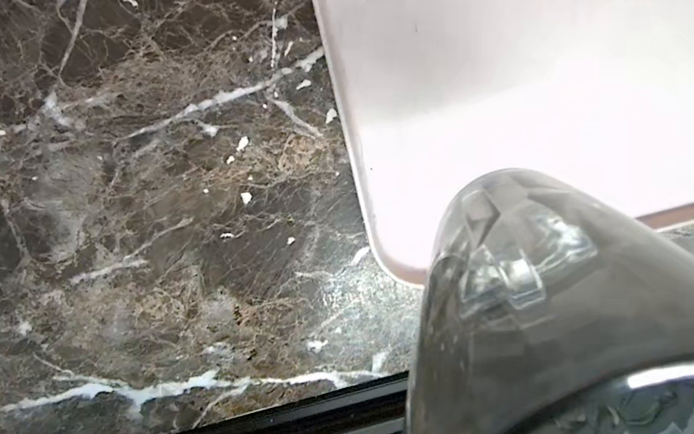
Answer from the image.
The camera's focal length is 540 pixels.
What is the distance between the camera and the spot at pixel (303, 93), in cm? 31.9
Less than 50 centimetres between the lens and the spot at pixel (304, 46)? yes
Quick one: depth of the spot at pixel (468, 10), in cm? 29.9
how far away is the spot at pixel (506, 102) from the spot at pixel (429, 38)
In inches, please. 2.3
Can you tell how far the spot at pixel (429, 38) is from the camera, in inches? 12.0
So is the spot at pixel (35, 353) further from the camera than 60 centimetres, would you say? no
